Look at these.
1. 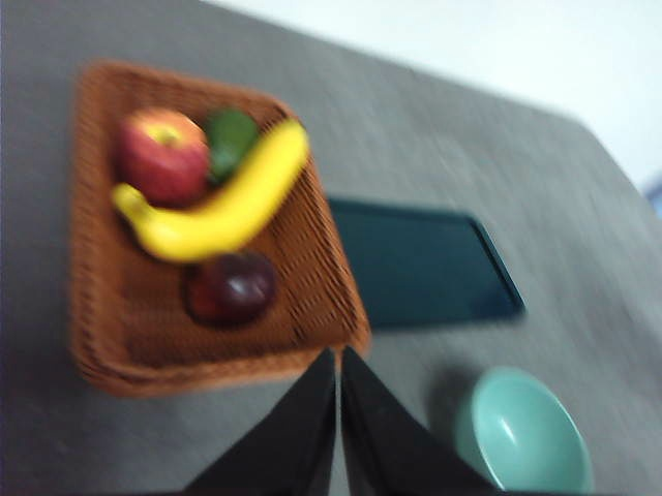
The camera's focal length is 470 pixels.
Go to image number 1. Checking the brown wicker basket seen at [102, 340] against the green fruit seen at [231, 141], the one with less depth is the brown wicker basket.
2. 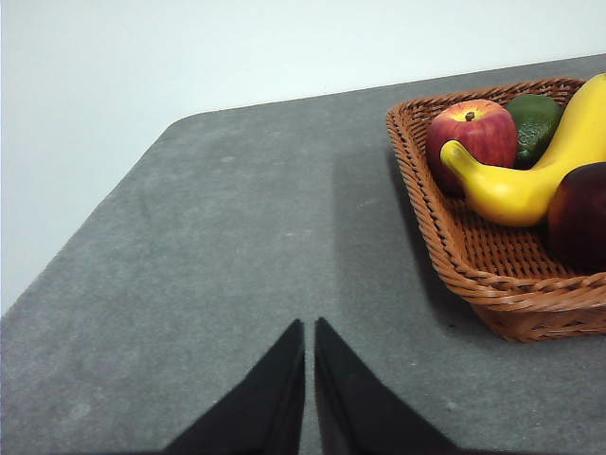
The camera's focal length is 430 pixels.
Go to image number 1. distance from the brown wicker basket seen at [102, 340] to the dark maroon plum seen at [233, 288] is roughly 82 mm
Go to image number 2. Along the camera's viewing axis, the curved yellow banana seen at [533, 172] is 293 mm out.
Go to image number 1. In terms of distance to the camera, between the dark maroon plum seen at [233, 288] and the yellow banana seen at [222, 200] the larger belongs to the yellow banana.
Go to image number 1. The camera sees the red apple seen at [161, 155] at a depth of 342 mm.
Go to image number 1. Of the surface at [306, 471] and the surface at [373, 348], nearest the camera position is the surface at [306, 471].
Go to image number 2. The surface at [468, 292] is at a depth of 206 mm.
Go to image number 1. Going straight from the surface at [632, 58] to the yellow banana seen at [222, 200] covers 996 mm.
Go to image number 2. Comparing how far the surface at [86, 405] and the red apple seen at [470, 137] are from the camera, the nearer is the surface at [86, 405].
